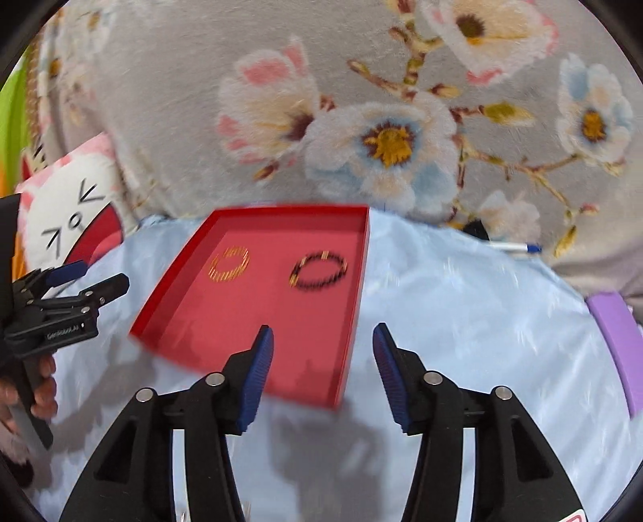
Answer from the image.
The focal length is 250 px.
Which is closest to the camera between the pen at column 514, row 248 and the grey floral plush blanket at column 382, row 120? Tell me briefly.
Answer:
The grey floral plush blanket, it seems.
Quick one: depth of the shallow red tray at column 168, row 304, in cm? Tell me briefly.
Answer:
Roughly 28.0 centimeters from the viewpoint.
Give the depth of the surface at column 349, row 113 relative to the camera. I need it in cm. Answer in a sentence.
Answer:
The surface at column 349, row 113 sits about 26.6 centimeters away.
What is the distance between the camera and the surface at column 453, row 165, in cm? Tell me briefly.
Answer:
Roughly 28.1 centimeters.
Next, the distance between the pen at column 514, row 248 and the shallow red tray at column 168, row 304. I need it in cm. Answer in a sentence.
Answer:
It comes to 52.1 centimeters.
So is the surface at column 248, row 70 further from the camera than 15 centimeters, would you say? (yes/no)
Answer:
Yes
